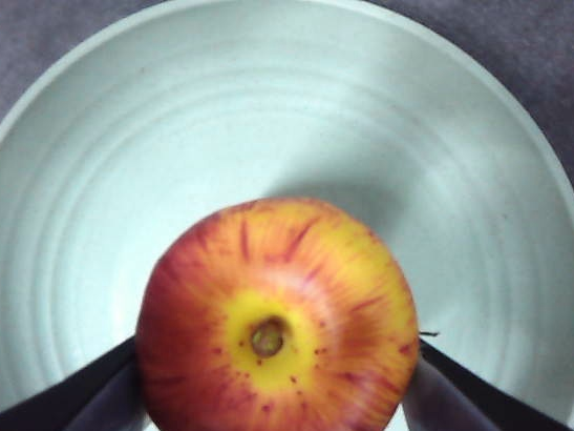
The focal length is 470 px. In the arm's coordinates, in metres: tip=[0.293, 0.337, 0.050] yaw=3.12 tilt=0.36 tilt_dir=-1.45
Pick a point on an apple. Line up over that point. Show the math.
Apple: pixel (275, 336)
Going straight down, the gripper lands at: (277, 342)
Error right in the picture ≈ 0.001 m
Error up in the picture ≈ 0.009 m
Picture right, in the arm's axes = (cos(yaw), sin(yaw)) = (cos(3.12), sin(3.12)) = (-1.000, 0.022)
Picture up, in the arm's axes = (-sin(yaw), cos(yaw)) = (-0.022, -1.000)
Move = error right × picture right + error up × picture up = 0.001 × (-1.000, 0.022) + 0.009 × (-0.022, -1.000) = (-0.001, -0.009) m
Target = tip + move = (0.293, 0.337) + (-0.001, -0.009) = (0.292, 0.328) m
Distance to move = √((-0.001)² + (-0.009)²) = 0.009 m
Lined up before the move (within 0.02 m)? 0.009 < 0.02, so yes
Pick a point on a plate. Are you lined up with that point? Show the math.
Plate: pixel (70, 158)
Going straight down, the gripper lands at: (277, 342)
Error right in the picture ≈ -0.070 m
Error up in the picture ≈ 0.054 m
Picture right, in the arm's axes = (cos(yaw), sin(yaw)) = (cos(3.12), sin(3.12)) = (-1.000, 0.022)
Picture up, in the arm's axes = (-sin(yaw), cos(yaw)) = (-0.022, -1.000)
Move = error right × picture right + error up × picture up = -0.070 × (-1.000, 0.022) + 0.054 × (-0.022, -1.000) = (0.069, -0.056) m
Target = tip + move = (0.293, 0.337) + (0.069, -0.056) = (0.362, 0.281) m
Distance to move = √(0.069² + (-0.056)²) = 0.089 m
Lined up (within 0.02 m)? 0.089 ≥ 0.02, so no
